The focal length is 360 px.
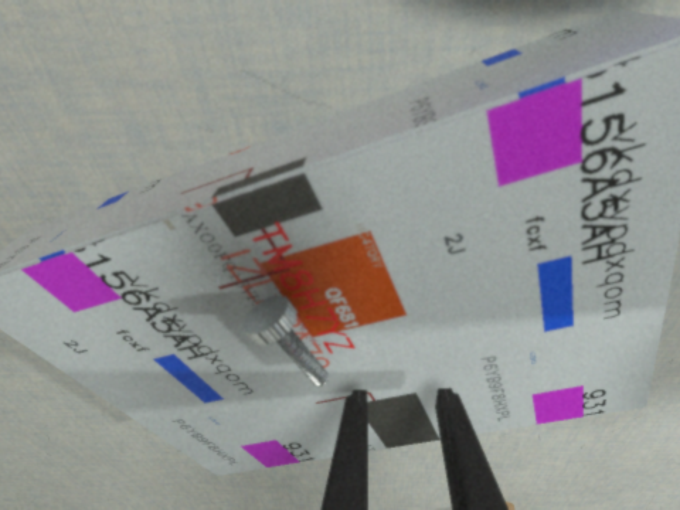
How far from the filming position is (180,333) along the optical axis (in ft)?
0.41

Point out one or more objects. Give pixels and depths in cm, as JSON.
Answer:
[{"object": "book", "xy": [390, 257], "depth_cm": 9.8}, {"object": "bolt", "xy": [274, 325], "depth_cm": 10.0}]

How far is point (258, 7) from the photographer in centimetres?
9.6

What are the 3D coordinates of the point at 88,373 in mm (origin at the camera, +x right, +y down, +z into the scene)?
(-90, 43, 142)

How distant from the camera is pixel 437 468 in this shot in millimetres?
256

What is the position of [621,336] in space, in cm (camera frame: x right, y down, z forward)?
(9.2, 2.7, 11.0)

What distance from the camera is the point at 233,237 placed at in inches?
3.88

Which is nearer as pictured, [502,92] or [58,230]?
[502,92]

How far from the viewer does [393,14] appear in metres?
0.09

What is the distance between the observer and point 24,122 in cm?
12.2

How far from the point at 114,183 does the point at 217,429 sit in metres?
0.11

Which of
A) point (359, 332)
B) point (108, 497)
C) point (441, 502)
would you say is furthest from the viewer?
point (108, 497)

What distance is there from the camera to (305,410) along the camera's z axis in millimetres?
150

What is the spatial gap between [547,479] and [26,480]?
0.40m

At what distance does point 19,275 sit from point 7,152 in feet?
0.15

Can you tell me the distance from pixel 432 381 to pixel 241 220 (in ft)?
0.29

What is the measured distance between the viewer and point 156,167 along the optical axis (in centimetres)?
12.7
